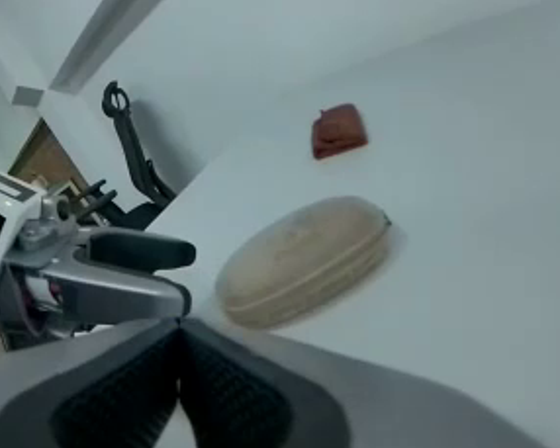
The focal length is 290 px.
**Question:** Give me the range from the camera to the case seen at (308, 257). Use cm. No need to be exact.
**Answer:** The depth is 24cm.

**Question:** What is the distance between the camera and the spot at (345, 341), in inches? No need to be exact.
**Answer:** It's about 9in away.

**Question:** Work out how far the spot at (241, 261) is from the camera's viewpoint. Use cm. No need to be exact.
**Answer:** Maybe 26cm.

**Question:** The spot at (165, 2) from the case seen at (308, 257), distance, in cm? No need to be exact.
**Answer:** Roughly 125cm.

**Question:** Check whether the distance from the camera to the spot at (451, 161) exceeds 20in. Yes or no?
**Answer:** no

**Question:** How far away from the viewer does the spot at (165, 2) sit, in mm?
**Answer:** 942mm from the camera.

